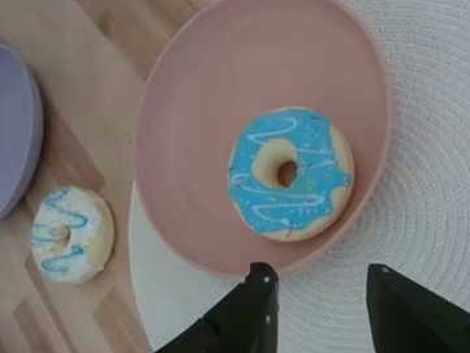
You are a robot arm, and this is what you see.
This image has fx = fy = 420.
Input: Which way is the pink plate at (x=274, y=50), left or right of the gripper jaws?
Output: left
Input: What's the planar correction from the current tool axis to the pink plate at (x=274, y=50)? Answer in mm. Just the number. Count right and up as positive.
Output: (-17, 55)
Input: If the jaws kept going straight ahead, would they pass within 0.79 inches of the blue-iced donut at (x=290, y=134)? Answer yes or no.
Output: Yes.
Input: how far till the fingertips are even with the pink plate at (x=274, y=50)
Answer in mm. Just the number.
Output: 221
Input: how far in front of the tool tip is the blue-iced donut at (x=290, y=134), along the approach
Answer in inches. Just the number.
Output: 6.1
